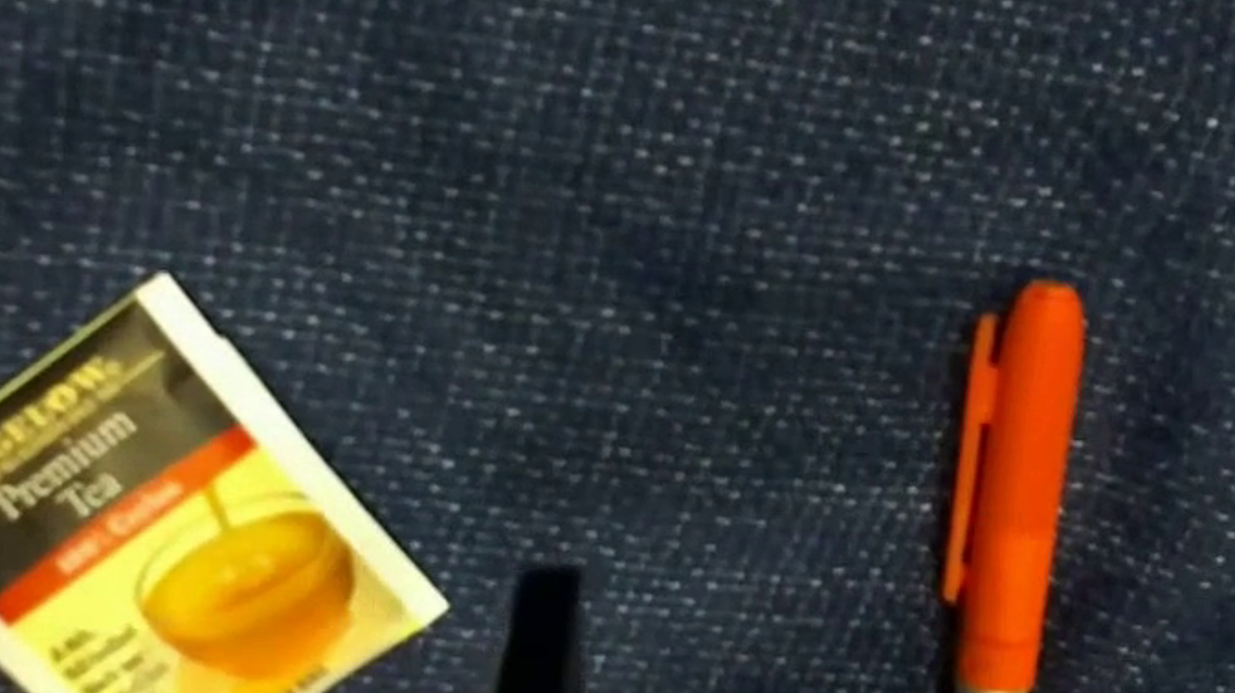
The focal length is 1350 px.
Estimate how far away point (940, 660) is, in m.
0.22
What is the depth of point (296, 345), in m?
0.19
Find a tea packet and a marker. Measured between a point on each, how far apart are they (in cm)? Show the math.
Tea packet: pixel (153, 539), depth ≈ 19.3 cm
Marker: pixel (1019, 494), depth ≈ 20.3 cm
Gap across the image ≈ 12.7 cm
Depth gap = 20.3 - 19.3 = 1.0 cm
Straight-line distance = √(gap across the image² + depth gap²) = √(12.7² + 1.0²) = 12.7 cm
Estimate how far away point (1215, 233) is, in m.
0.20
